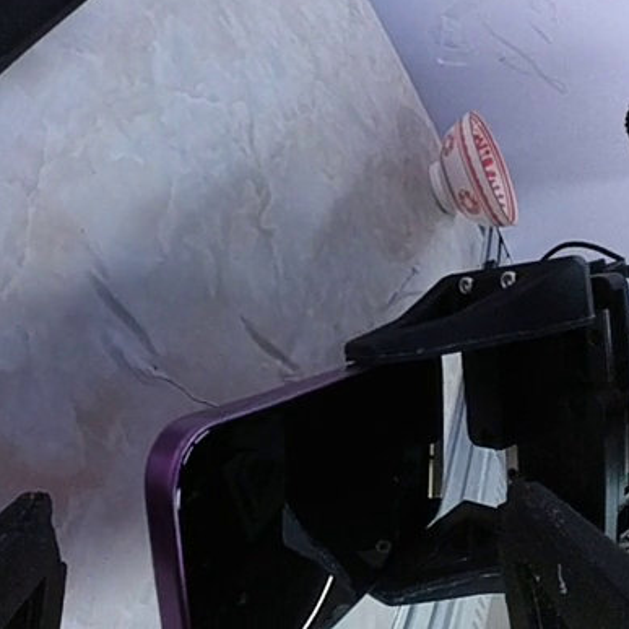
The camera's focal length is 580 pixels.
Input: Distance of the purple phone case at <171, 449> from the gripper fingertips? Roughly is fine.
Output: 1 in
